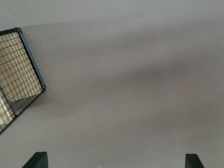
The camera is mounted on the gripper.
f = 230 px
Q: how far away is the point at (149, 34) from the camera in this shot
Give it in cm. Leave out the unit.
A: 51.5
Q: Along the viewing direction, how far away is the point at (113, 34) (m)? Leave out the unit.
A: 0.524
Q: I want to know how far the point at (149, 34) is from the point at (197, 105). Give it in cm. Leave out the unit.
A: 21.4
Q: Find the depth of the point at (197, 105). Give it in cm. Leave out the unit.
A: 56.5
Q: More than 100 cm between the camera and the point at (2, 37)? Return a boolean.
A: false
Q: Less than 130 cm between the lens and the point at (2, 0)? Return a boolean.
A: true
